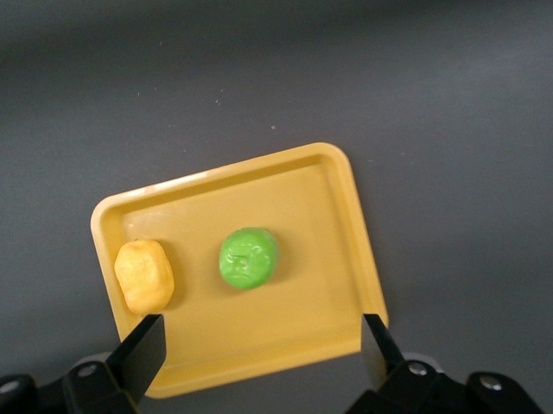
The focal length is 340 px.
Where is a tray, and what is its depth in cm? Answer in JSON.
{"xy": [294, 327], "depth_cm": 43.7}
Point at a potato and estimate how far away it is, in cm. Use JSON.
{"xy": [143, 275], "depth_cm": 37.6}
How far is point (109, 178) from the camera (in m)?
0.44
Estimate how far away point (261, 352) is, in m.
0.43
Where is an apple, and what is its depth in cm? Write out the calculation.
Location: (248, 256)
Edge pixels: (248, 228), (248, 289)
Size in the image = 289 - 228 = 61 px
True size ~ 6.9 cm
Distance = focal length * true size / size in the image = 340 * 6.9 / 61 = 38.5 cm
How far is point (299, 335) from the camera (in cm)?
43.8
